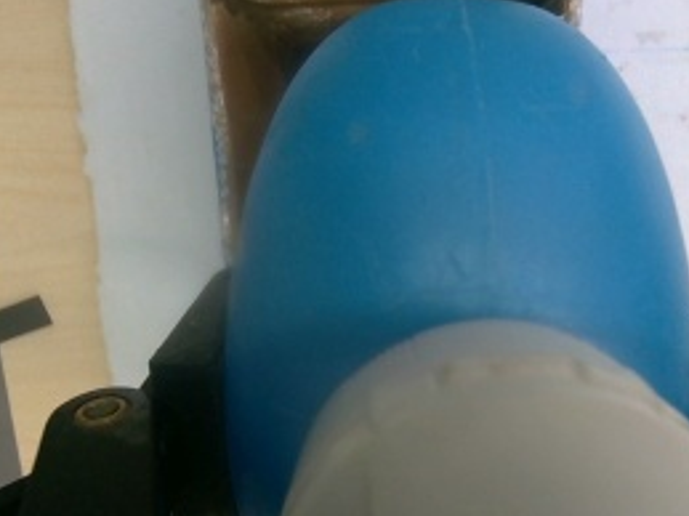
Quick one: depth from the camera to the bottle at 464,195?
~3.1 inches
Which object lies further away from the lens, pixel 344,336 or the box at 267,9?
the box at 267,9
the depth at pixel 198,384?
~3.4 inches
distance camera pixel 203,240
~14.0 inches
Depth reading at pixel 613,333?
~3.0 inches
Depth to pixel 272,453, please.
~3.2 inches
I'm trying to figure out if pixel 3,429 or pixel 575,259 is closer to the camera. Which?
pixel 575,259
